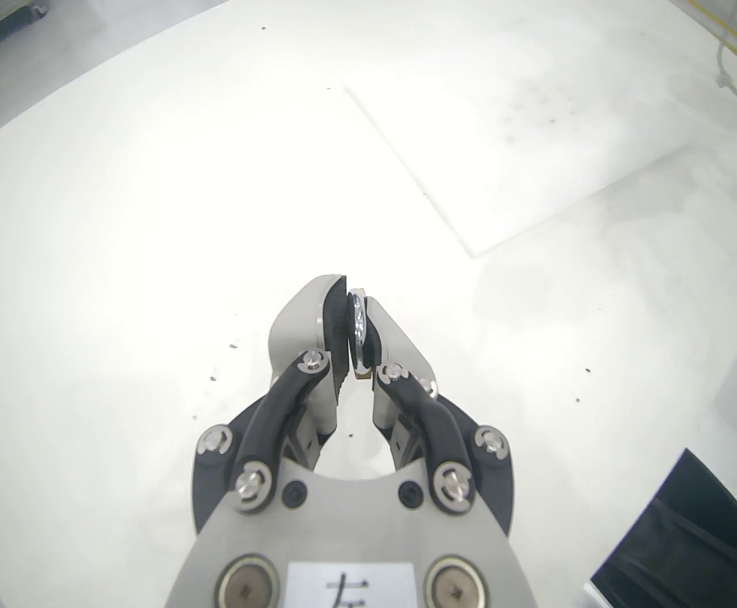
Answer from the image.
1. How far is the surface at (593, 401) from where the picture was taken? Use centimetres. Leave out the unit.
18.3
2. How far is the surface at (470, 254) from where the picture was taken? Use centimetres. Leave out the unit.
20.5
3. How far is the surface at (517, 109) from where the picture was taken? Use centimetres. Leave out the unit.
24.1
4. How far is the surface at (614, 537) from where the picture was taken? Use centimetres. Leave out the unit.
16.0
